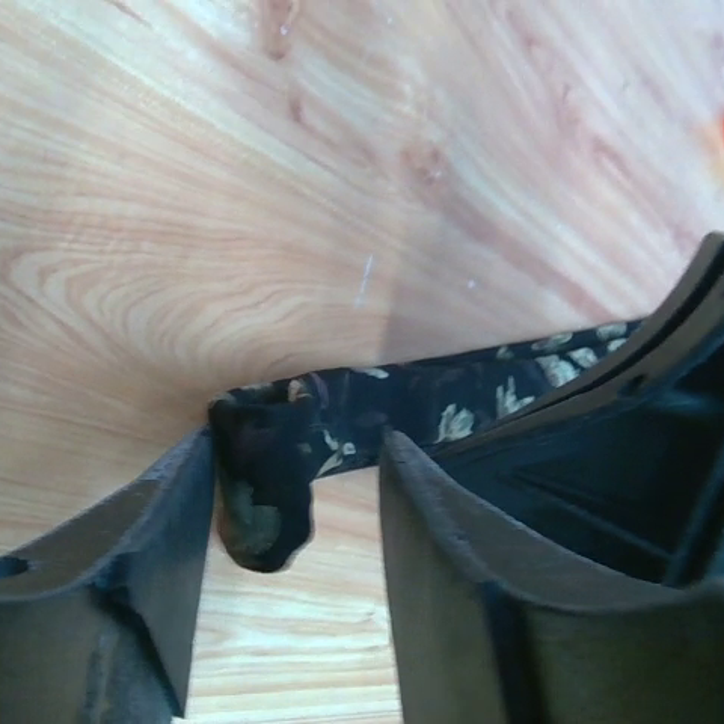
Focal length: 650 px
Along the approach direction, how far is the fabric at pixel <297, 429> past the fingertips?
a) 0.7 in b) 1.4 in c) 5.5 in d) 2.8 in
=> a
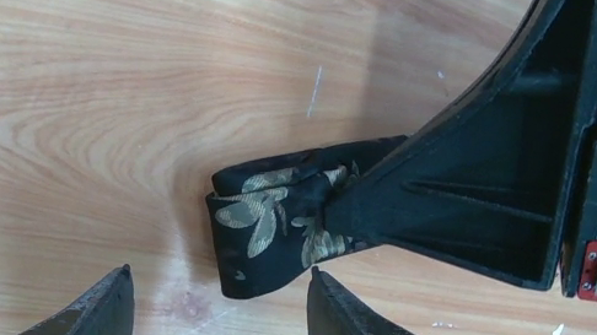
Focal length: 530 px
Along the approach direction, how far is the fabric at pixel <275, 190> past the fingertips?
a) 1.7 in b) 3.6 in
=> a
